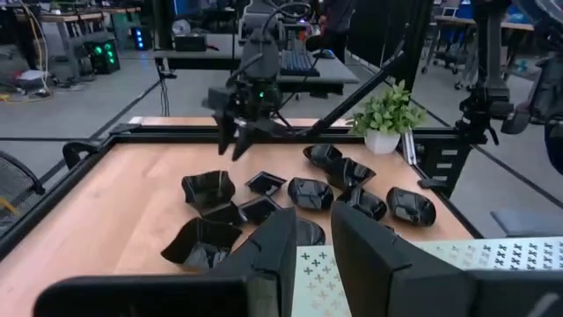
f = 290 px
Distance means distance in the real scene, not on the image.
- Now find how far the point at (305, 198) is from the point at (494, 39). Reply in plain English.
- Approximately 642mm.
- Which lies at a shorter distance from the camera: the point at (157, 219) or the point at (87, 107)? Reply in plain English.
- The point at (157, 219) is closer to the camera.
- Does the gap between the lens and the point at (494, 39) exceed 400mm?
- yes
